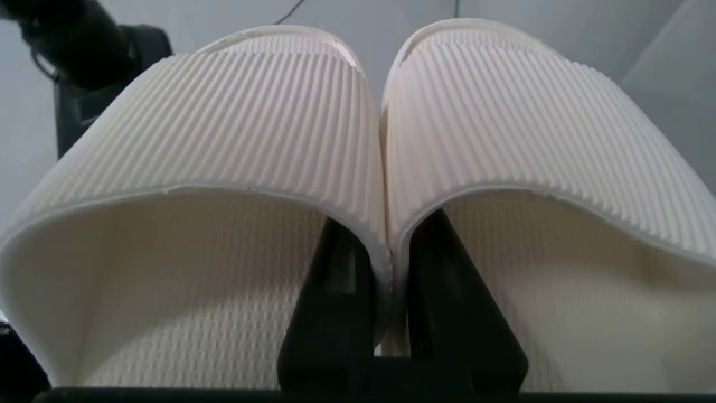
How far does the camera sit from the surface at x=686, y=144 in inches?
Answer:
Looks like 11.4 inches.
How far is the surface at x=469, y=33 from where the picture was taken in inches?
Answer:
Close to 6.8 inches.
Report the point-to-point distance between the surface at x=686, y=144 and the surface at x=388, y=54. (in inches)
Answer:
That's roughly 28.4 inches.
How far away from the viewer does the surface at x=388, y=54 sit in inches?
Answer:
Estimated at 35.8 inches.
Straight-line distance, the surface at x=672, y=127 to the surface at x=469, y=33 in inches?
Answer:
It comes to 9.4 inches.
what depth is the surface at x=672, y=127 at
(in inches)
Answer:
I'd say 11.5 inches.
